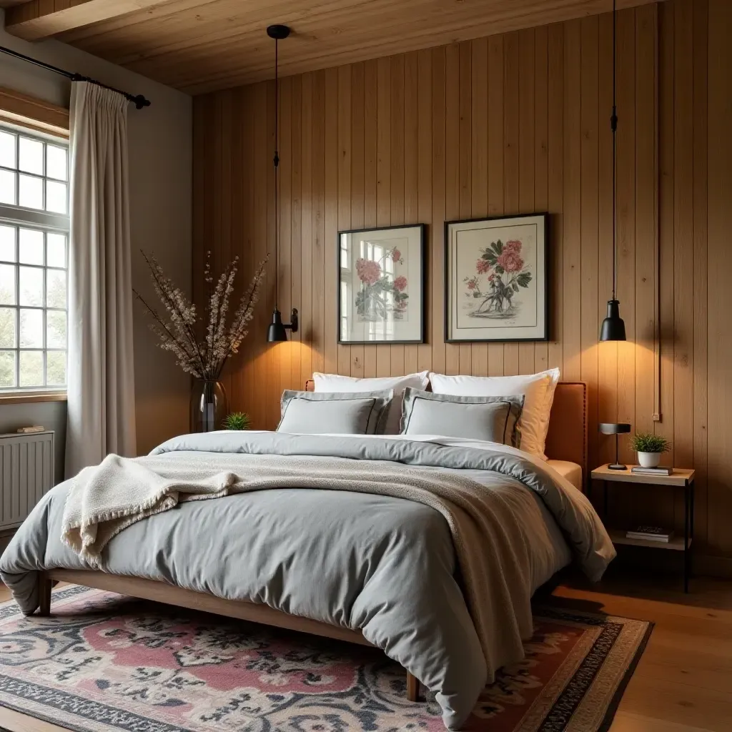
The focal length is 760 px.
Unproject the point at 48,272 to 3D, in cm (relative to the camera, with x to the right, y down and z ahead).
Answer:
(-189, -56, 454)

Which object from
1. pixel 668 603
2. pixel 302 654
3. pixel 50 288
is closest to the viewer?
pixel 302 654

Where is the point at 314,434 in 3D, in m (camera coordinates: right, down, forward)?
(-0.25, 0.34, 3.77)

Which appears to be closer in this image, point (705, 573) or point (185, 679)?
point (185, 679)

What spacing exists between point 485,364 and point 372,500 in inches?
80.1

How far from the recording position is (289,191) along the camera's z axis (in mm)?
5086

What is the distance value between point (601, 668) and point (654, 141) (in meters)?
2.68

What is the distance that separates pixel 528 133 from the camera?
170 inches

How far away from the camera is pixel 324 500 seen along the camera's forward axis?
102 inches

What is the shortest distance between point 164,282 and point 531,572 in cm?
328

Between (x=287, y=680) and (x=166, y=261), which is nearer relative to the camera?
(x=287, y=680)

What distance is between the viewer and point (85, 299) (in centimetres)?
450

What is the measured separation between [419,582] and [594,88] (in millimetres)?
3065

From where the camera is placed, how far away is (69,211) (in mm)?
4512

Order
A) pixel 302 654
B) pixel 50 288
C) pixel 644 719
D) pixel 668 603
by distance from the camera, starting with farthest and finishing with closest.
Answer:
pixel 50 288
pixel 668 603
pixel 302 654
pixel 644 719

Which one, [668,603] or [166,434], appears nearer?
[668,603]

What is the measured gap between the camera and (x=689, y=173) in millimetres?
3912

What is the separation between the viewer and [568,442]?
411 centimetres

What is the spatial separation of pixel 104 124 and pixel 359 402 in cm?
236

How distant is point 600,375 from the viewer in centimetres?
414

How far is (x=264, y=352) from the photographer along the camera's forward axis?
5176 mm

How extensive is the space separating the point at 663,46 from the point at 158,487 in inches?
131

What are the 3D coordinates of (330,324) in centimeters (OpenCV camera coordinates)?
(-23, -27, 494)
